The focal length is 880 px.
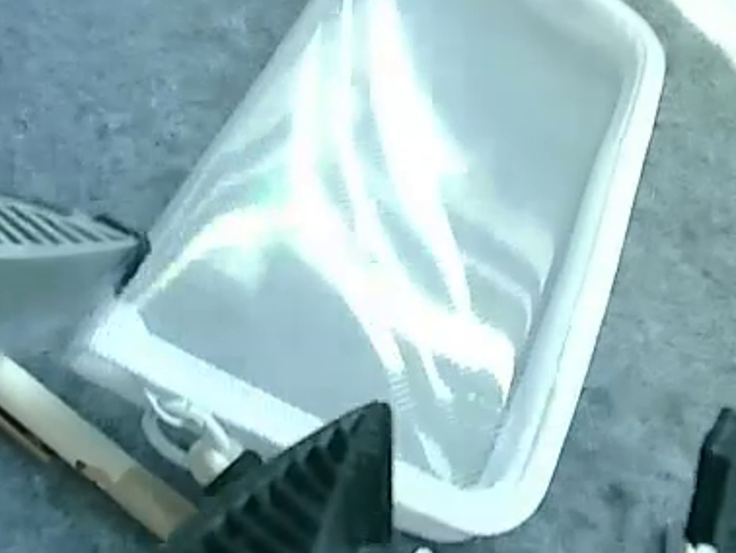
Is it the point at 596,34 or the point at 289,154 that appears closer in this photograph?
the point at 289,154

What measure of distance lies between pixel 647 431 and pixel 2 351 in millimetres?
185

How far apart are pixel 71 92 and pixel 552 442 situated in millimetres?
189

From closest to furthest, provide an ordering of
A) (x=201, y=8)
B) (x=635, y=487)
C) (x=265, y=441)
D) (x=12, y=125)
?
(x=265, y=441), (x=635, y=487), (x=12, y=125), (x=201, y=8)

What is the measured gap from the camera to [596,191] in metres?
0.29

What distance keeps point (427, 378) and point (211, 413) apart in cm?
7.0

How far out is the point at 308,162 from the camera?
0.957 feet

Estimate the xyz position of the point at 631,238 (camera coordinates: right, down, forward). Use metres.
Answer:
(0.090, -0.013, 0.293)

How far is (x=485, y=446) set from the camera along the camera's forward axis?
251 millimetres

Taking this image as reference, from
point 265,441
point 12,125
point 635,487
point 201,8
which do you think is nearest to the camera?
point 265,441

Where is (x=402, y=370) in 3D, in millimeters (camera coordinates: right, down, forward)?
(10, 28, 259)

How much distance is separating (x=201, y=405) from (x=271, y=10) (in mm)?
169

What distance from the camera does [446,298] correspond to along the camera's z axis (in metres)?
0.27

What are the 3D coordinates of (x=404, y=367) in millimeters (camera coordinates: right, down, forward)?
(11, 27, 260)

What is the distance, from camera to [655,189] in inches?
12.01

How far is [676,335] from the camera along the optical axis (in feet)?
0.91

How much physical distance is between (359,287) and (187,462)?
7.7 cm

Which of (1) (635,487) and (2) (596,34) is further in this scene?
(2) (596,34)

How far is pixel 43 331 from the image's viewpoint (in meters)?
0.26

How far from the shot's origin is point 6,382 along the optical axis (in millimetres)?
238

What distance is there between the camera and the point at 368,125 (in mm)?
302

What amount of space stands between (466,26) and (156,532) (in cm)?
21.0

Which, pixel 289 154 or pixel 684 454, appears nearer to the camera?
pixel 684 454
